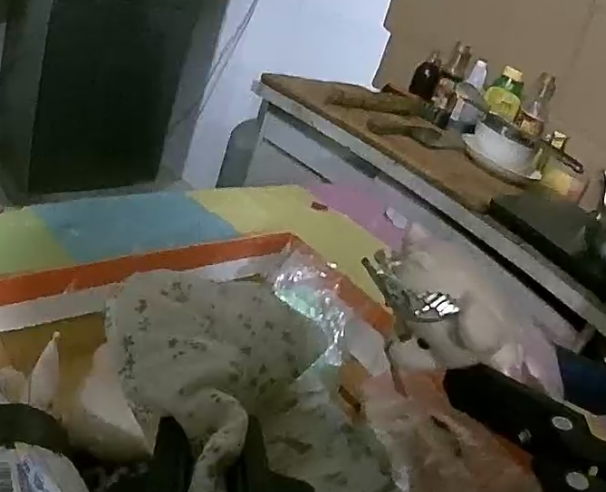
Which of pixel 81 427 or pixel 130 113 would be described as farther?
pixel 130 113

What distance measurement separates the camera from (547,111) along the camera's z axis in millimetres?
1299

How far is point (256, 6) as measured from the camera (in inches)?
75.82

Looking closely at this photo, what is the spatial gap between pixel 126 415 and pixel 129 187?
6.967 ft

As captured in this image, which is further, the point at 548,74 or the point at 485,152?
the point at 548,74

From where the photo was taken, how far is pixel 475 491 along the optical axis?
9.02 inches

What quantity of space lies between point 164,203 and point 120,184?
6.056 feet

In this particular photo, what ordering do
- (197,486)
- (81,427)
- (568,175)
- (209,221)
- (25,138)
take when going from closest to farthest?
(197,486)
(81,427)
(209,221)
(568,175)
(25,138)

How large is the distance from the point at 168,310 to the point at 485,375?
10.8cm

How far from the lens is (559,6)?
3.986ft

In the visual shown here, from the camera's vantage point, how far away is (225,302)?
0.443 ft

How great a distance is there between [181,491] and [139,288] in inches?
2.17

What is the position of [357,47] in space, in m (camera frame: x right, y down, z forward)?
(0.185, -0.626, 1.678)

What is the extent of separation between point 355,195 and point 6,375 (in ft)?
1.372

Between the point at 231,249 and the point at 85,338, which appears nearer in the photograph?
the point at 85,338

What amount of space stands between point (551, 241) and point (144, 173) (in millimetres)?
1749

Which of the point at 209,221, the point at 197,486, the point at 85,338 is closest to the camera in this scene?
the point at 197,486

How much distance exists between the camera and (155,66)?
6.342ft

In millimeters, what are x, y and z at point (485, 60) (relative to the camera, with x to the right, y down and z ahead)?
(502, -498, 1381)

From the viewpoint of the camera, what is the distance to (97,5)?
1.605 meters

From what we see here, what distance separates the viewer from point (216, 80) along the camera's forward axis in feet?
6.973

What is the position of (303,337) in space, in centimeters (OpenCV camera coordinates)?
(0.0, 2.4, 14.7)

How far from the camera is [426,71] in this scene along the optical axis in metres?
1.465
